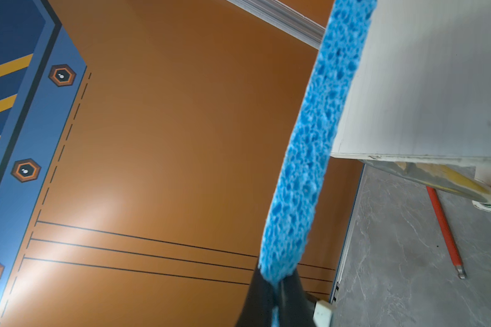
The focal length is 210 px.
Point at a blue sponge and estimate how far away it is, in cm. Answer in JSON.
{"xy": [292, 212], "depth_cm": 7.1}
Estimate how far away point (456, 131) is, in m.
0.109
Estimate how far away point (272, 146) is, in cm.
60.4
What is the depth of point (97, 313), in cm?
48.1
